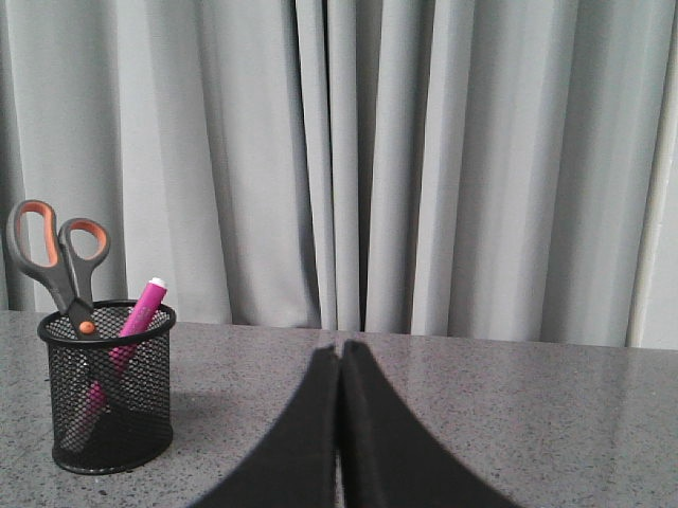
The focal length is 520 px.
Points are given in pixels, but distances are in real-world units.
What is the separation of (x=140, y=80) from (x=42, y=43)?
4.69 inches

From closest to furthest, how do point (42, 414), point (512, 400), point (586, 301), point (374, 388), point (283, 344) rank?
point (374, 388) → point (42, 414) → point (512, 400) → point (283, 344) → point (586, 301)

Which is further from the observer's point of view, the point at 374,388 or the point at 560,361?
the point at 560,361

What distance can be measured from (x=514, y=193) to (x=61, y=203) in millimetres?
555

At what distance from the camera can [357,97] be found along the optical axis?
0.624 metres

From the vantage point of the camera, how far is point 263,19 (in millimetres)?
614

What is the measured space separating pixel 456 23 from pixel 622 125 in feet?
0.740

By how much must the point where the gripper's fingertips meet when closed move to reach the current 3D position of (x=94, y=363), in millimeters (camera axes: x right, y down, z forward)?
(-167, 49, 234)

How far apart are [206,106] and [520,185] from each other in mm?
393

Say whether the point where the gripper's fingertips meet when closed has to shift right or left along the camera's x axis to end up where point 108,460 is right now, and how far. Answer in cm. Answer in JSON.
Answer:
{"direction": "left", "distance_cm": 16.2}

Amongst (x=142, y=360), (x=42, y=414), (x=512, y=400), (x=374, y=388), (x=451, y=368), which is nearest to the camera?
(x=374, y=388)

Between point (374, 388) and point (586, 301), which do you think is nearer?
point (374, 388)

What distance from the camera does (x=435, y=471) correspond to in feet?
0.219

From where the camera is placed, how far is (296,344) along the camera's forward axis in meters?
0.599

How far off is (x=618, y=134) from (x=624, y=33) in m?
0.112

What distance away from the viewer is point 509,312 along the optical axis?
25.76 inches

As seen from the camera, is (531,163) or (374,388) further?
(531,163)

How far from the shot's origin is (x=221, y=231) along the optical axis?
0.662 meters

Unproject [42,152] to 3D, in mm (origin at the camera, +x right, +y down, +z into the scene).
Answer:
(-357, -108, 624)

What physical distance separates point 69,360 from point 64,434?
0.194ft

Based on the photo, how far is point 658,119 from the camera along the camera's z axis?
1.957 ft

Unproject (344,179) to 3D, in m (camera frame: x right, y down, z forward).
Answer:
(0.002, -0.077, 0.627)

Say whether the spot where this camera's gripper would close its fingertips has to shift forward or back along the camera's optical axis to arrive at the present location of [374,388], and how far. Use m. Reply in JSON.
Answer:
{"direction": "back", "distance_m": 0.027}

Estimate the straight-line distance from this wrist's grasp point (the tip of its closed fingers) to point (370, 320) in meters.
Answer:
0.558

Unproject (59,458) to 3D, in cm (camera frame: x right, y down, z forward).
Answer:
(-19.9, 15.1, 36.7)

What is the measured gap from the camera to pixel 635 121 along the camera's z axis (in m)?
0.598

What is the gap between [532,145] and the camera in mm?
614
